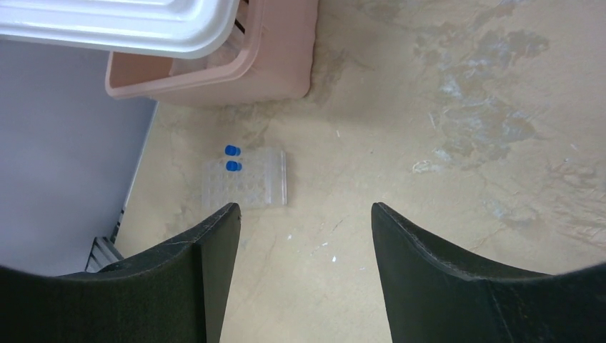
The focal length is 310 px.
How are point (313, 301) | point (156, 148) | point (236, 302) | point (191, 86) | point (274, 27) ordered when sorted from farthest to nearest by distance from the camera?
point (156, 148) → point (236, 302) → point (313, 301) → point (191, 86) → point (274, 27)

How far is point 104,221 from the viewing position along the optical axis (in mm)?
698

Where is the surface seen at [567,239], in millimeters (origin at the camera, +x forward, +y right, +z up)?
(264, 222, -54)

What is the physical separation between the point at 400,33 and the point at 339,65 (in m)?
0.083

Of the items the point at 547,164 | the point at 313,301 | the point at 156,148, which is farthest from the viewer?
the point at 156,148

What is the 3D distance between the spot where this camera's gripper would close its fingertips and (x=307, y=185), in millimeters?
263

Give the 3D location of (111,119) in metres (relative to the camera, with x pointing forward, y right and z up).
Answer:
(0.632, -0.405, 0.117)

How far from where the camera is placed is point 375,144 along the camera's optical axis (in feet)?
1.208

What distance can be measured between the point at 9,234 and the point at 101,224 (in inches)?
5.99

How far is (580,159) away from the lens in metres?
0.265

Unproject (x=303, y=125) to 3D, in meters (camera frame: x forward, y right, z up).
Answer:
(0.427, -0.007, 0.070)

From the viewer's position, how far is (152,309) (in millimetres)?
65

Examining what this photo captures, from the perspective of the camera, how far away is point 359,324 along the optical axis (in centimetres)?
35.2

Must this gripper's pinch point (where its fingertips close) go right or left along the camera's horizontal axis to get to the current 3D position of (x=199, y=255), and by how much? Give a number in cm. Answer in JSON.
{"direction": "left", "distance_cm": 3.1}

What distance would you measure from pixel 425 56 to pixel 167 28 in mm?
266

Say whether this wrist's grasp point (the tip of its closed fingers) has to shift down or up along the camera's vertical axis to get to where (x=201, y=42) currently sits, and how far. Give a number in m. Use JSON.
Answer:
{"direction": "up", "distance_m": 0.117}

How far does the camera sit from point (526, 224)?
28.0cm

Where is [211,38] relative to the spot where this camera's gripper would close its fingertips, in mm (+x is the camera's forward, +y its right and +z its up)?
(85, -72, 120)

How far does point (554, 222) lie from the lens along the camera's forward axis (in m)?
0.269

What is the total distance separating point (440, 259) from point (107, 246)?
770 millimetres

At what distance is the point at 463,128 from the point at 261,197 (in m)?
0.275

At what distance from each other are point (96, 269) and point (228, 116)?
0.483 m

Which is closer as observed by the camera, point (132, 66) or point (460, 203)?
point (460, 203)

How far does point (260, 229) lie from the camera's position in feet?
1.468

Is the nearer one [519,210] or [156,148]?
[519,210]

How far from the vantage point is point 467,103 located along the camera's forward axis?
0.319m

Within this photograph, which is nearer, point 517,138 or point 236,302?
point 517,138
